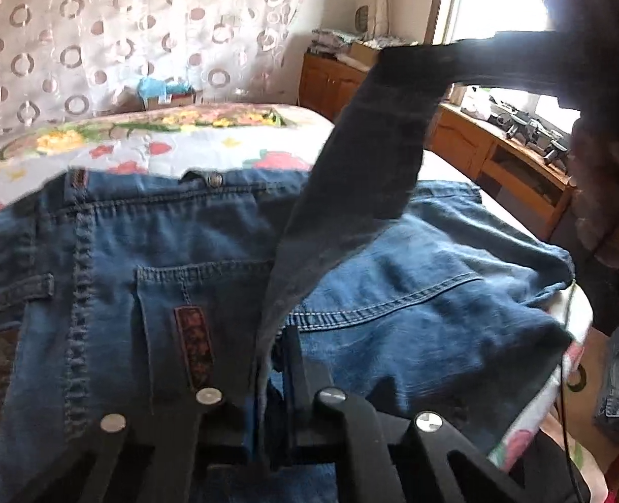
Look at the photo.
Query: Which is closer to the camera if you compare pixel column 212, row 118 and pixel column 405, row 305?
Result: pixel column 405, row 305
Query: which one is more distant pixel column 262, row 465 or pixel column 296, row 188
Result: Pixel column 296, row 188, I'd say.
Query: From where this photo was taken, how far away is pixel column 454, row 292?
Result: 18.3 cm, roughly.
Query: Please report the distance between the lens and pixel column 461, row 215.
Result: Close to 32.6 cm.
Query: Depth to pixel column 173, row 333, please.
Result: Its depth is about 14.0 cm.
